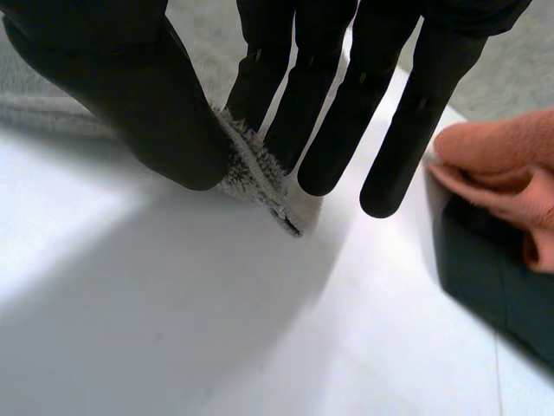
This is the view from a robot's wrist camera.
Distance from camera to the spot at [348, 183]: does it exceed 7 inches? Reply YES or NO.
YES
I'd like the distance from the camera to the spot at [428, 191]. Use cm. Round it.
about 29 centimetres
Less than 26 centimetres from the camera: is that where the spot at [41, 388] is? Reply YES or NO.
YES
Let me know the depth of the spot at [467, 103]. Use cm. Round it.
about 54 centimetres
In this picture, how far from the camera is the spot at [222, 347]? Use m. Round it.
about 0.13 metres
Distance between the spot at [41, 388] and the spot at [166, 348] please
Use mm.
about 38 millimetres
